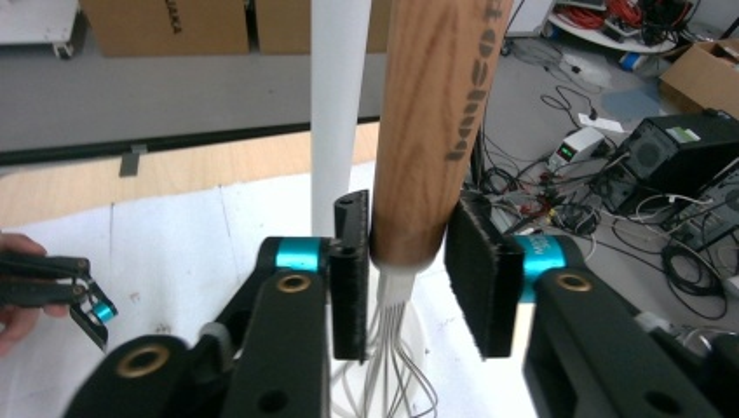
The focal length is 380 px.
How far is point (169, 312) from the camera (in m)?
0.381
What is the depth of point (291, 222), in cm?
47.2
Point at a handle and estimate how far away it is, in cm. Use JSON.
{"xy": [447, 32], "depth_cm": 7.1}
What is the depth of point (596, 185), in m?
1.554
